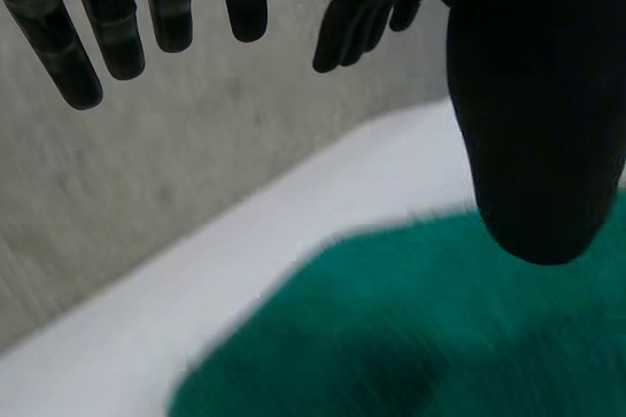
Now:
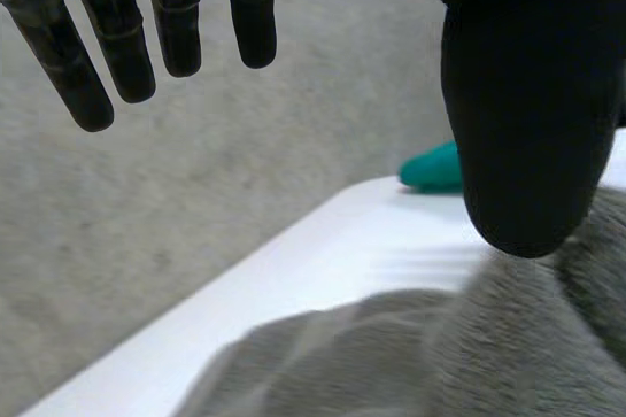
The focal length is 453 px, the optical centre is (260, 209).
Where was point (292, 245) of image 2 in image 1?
[302, 182]
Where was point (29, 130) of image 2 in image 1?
[17, 54]
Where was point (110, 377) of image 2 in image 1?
[105, 311]
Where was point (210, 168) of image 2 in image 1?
[216, 99]
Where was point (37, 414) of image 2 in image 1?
[34, 346]
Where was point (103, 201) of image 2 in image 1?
[100, 132]
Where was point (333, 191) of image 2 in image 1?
[352, 128]
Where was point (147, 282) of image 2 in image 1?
[148, 218]
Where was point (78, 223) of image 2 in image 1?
[73, 154]
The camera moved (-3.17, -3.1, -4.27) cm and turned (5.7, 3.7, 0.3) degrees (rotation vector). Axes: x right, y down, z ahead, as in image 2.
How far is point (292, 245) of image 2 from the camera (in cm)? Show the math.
Same point in image 1: (302, 182)
Lens distortion: small
Corrected for the turn = (302, 182) rotated by (-5.7, -3.7, -0.3) degrees = (273, 227)
Disparity in x = 273 - 292 = -19 px
Pixels from centre = 273 - 260 = 13 px
Depth = (focal length · move right - pixels from centre · move ahead) / disparity = (453 · (-3.17) - 13 · (-4.27)) / (-19) = (-1436.01 - (-55.51)) / (-19) = -1380.5 / (-19) = 72.7 cm
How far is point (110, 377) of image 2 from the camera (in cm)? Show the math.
Same point in image 1: (105, 311)
Lens distortion: small
Corrected for the turn = (105, 311) rotated by (-5.7, -3.7, -0.3) degrees = (67, 364)
Disparity in x = 67 - 110 = -43 px
Pixels from centre = 67 - 260 = -193 px
Depth = (focal length · move right - pixels from centre · move ahead) / disparity = (453 · (-3.17) - (-193) · (-4.27)) / (-43) = (-1436.01 - 824.11) / (-43) = -2260.12 / (-43) = 52.6 cm
